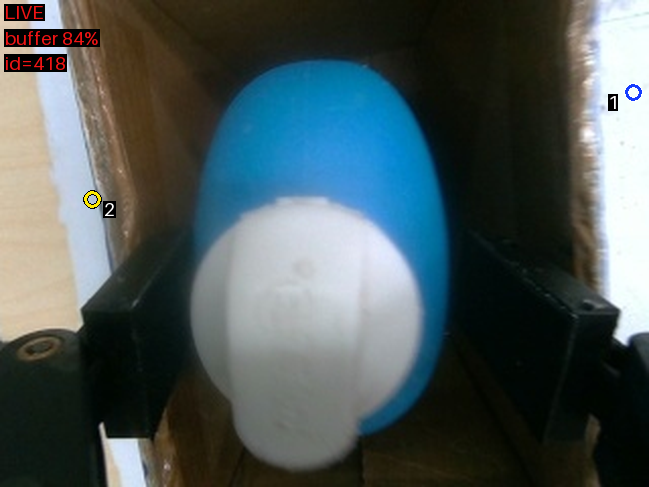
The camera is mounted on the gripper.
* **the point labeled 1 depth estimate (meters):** 0.236
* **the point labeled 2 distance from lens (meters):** 0.265
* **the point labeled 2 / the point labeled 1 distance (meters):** 0.307
